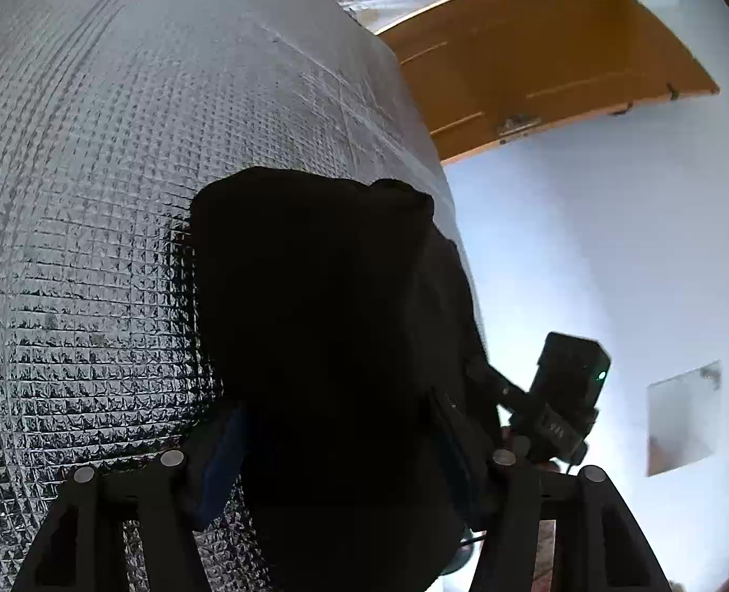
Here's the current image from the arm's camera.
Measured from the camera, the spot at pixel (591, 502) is 6cm away.
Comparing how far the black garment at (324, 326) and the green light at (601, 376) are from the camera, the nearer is the black garment.
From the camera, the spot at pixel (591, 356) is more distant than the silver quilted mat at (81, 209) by 17cm.
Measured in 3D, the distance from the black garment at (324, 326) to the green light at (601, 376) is 27cm.
